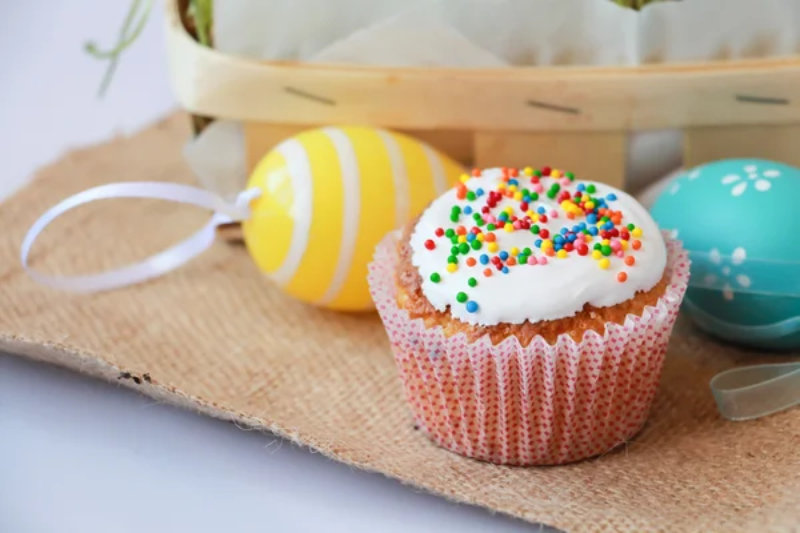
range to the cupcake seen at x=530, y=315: 344 millimetres.
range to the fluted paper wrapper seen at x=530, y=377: 348 millimetres.
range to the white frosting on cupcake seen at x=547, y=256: 352 millimetres.
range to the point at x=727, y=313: 391 millimetres.
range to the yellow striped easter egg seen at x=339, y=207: 406 millimetres.
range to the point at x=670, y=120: 421 millimetres.
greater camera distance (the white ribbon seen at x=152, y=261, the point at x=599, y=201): The white ribbon seen at x=152, y=261.
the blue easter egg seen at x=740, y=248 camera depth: 382 millimetres.
